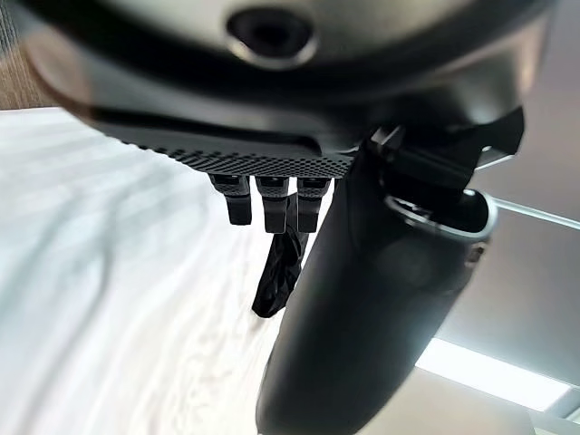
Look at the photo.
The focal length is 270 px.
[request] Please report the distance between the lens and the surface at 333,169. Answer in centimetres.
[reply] approx. 9.5 centimeters
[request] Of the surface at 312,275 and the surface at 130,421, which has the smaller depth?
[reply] the surface at 312,275
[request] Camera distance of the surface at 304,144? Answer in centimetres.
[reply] approx. 6.6 centimeters
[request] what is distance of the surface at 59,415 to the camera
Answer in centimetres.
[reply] approx. 18.5 centimeters
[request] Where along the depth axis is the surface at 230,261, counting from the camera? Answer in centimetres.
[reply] approx. 38.7 centimeters
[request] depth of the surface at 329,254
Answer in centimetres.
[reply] approx. 6.3 centimeters
